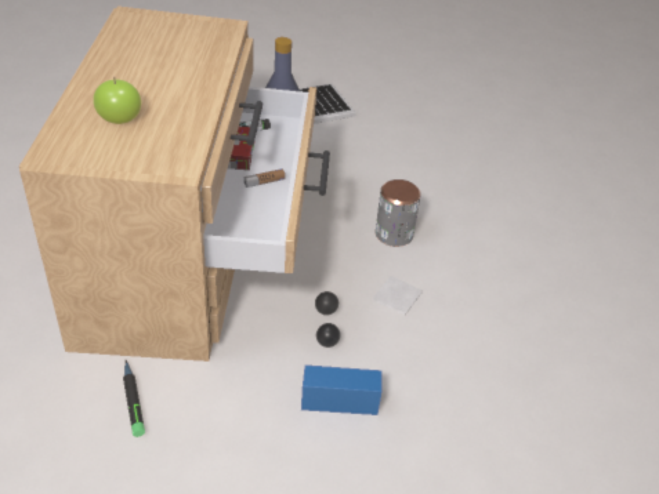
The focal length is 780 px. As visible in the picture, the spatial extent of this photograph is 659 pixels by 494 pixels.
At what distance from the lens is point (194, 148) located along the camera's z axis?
1.071m

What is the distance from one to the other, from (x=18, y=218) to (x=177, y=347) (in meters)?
0.447

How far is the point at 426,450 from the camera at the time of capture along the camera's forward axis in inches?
44.88

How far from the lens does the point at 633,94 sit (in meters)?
1.958

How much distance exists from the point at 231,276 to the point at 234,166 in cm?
18.4

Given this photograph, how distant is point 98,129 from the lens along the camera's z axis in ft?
3.571

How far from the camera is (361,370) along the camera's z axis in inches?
46.02

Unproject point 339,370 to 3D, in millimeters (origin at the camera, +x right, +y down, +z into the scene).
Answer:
(15, 184, 1167)

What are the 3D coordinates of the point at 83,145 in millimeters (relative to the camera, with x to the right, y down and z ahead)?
(-317, -132, 1059)

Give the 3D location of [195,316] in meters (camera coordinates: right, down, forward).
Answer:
(-0.194, 0.102, 1.176)

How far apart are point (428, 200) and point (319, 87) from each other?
1.447 feet

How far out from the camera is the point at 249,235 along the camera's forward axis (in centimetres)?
119.1

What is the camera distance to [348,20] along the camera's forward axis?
2.137 meters

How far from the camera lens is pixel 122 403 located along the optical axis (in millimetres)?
1180

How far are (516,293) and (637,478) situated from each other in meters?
0.396

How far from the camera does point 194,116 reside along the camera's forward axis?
1126 mm

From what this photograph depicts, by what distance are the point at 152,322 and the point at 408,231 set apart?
49.6 cm
